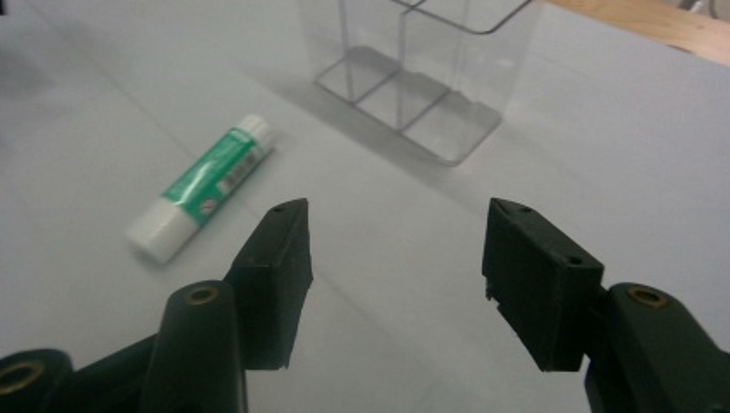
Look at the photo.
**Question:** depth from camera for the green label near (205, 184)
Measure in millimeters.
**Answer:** 196 mm

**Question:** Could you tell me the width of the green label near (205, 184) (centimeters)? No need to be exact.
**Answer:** 2 cm

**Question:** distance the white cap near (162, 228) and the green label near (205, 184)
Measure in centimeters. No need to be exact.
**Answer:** 3 cm

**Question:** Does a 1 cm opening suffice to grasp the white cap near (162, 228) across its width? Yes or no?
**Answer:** no

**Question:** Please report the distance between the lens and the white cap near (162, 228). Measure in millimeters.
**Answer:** 183 mm

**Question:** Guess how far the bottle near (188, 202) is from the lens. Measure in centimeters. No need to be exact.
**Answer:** 19 cm

